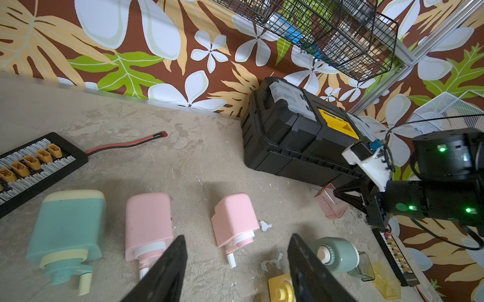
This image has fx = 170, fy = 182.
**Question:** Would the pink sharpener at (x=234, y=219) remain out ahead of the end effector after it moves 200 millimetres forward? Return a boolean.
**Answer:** false

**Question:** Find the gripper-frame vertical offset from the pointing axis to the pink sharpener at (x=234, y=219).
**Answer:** 129 millimetres down

